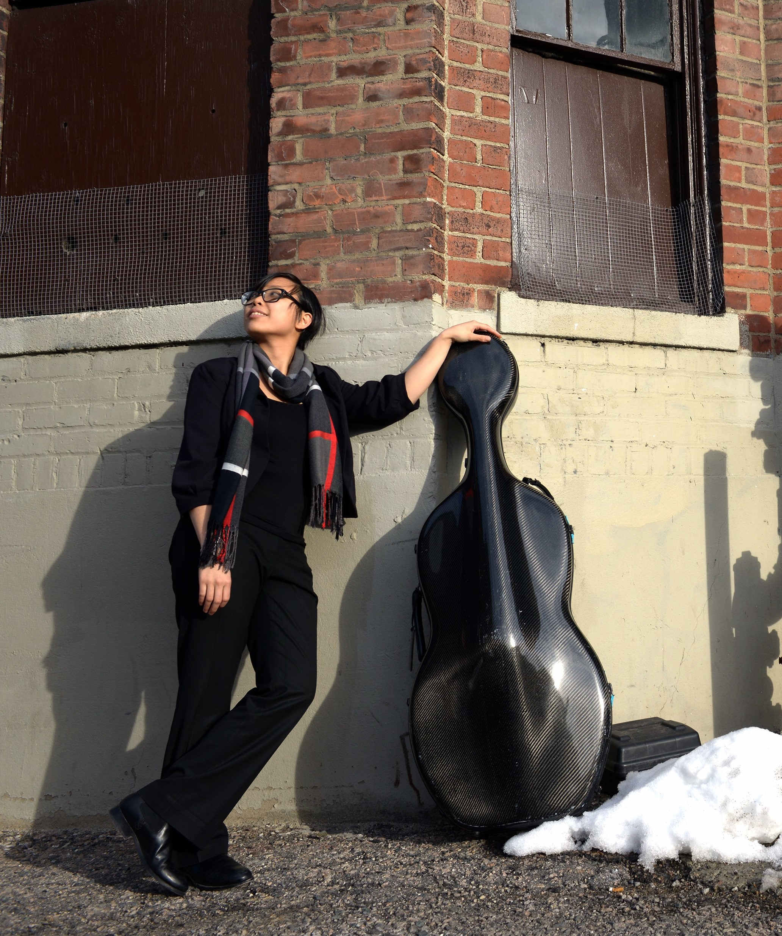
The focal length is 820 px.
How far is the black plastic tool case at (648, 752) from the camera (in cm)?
280.9
